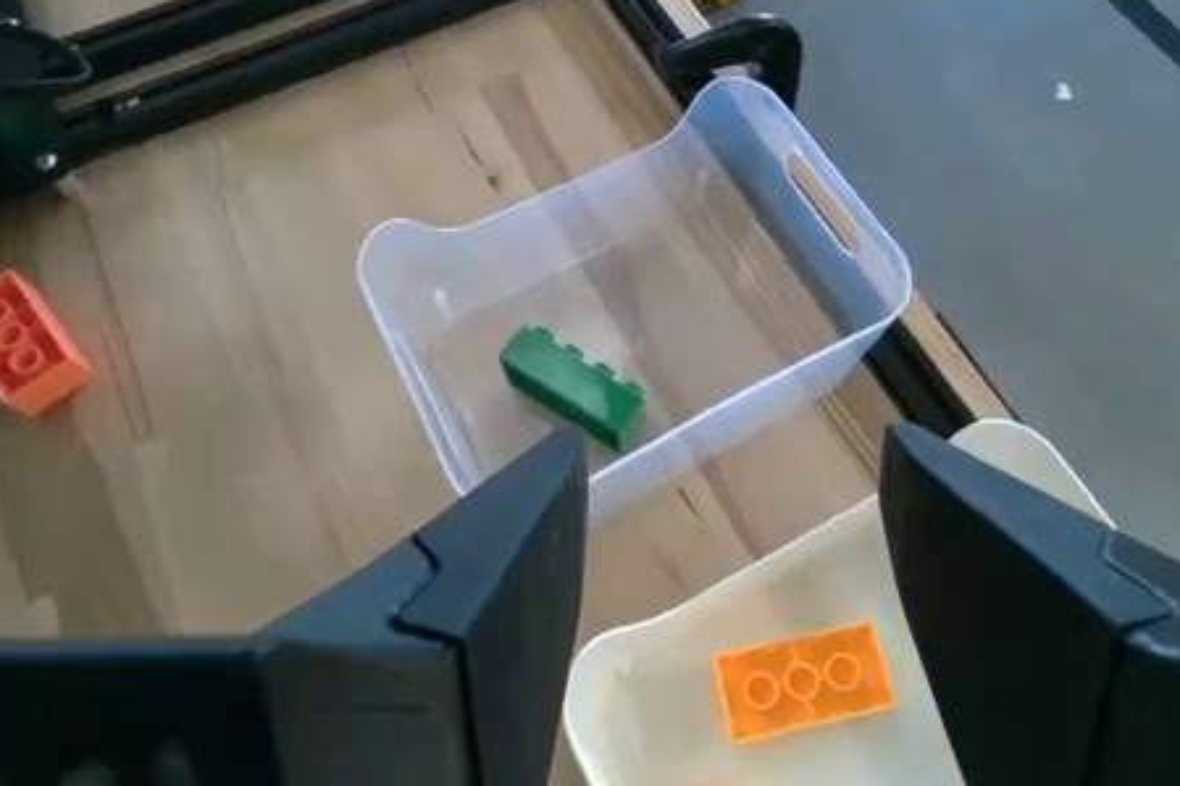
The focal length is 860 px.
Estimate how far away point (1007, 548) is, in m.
0.073
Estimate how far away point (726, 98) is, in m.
0.395
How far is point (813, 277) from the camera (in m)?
0.419
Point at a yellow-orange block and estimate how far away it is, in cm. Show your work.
Position in the image: (802, 682)
Opposite edges: (717, 701), (883, 661)
Size in pixels = √((883 − 717)² + (701 − 661)²) = 171 px
True size ≈ 6.5 cm
Depth = focal length × true size / size in pixels = 860 × 6.5 / 171 = 32.7 cm
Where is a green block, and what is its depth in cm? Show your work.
Position in the image: (574, 382)
Opposite edges: (509, 342), (639, 426)
Size in pixels = √((639 − 509)² + (426 − 342)²) = 155 px
True size ≈ 6.8 cm
Depth = focal length × true size / size in pixels = 860 × 6.8 / 155 = 37.7 cm
